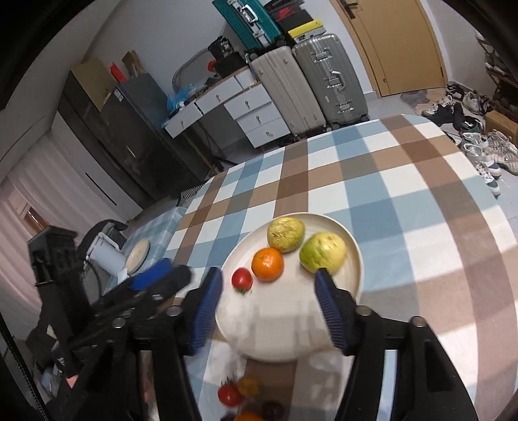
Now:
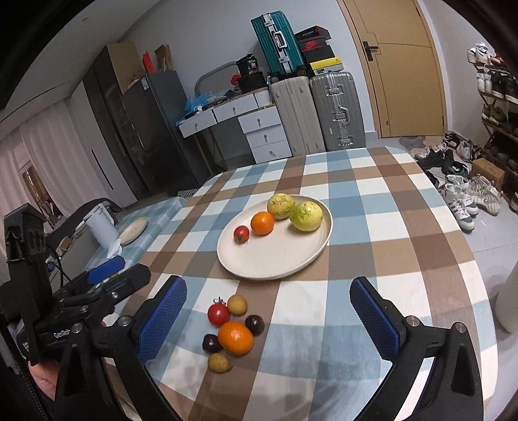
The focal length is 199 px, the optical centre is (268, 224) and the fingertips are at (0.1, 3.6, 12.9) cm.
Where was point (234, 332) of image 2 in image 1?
out of view
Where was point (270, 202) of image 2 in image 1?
[271, 234]
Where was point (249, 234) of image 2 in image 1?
[252, 280]
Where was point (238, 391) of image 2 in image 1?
out of view
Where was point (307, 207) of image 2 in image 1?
[322, 245]
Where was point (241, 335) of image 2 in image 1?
out of view
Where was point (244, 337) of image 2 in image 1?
out of view
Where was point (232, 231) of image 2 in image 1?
[230, 276]
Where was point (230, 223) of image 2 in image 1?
[228, 260]
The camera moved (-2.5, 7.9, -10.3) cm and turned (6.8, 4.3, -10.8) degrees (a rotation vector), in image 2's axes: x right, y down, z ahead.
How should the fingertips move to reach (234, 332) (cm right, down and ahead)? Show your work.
Same point in image 1: out of view, so can't triangulate
Depth by eye ≈ 18.1 cm
Right of the camera ≈ -3.5 cm
Down from the camera ≈ 11.1 cm
From the fingertips = (right, down, depth) − fingertips = (-3.5, 11.1, 18.1) − (0.1, 3.6, 12.9) = (-3.6, 7.5, 5.2) cm
Is that point where the fingertips would close? no
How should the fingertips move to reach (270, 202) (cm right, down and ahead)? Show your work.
Same point in image 1: (271, 234)
Lens distortion: small
Corrected for the turn = (271, 234) rotated by (-6.8, -4.3, 10.8) degrees = (252, 257)
Shift in y = 257 − 202 = 55 px
Pixels from centre = 257 − 224 = 33 px
Depth = (focal length × move down − pixels from centre × move ahead) / shift = (199 × 7.9 − 33 × (-10.3)) / 55 = (1572.1 − (-339.9)) / 55 = 1912 / 55 = 34.8 cm
Right of the camera ≈ 0.5 cm
Down from the camera ≈ -3.7 cm
From the fingertips = (right, down, depth) − fingertips = (0.5, -3.7, 34.8) − (0.1, 3.6, 12.9) = (0.4, -7.3, 21.9) cm
Is that point where the fingertips would close? no
